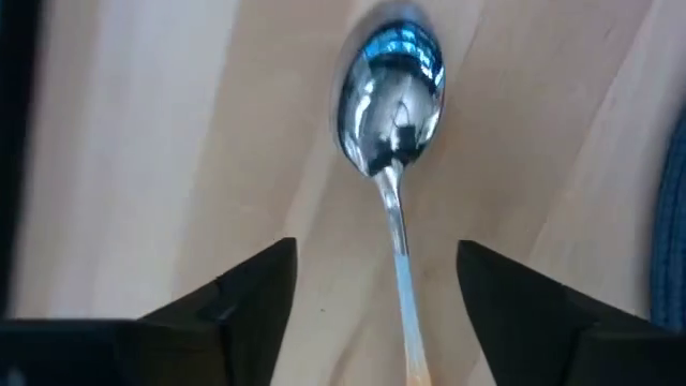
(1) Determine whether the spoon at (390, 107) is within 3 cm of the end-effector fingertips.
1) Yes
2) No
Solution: 2) No
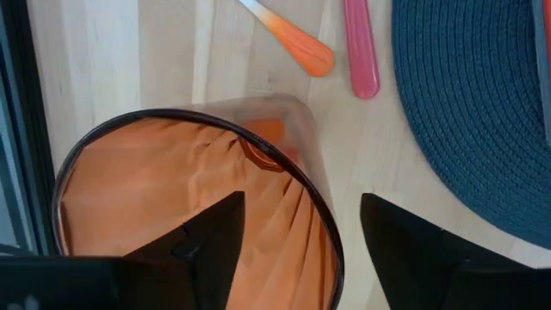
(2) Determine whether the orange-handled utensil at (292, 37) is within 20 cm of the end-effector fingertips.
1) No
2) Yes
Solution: 2) Yes
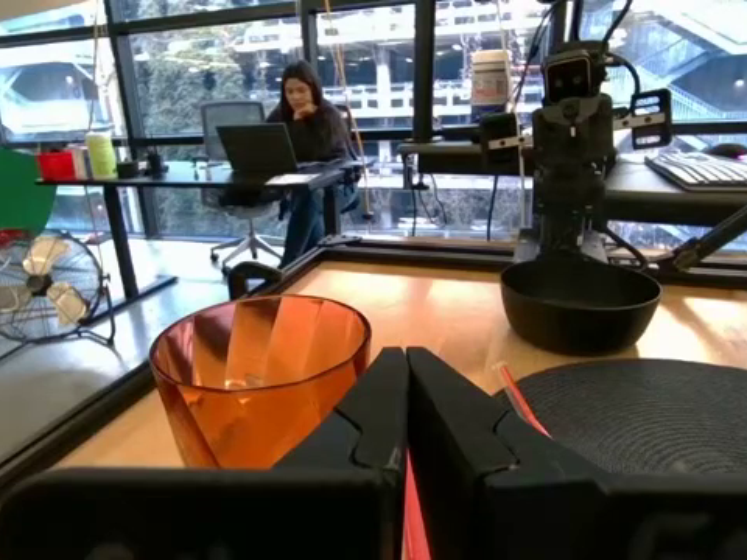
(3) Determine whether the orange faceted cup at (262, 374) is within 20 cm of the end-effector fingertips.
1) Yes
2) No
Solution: 1) Yes
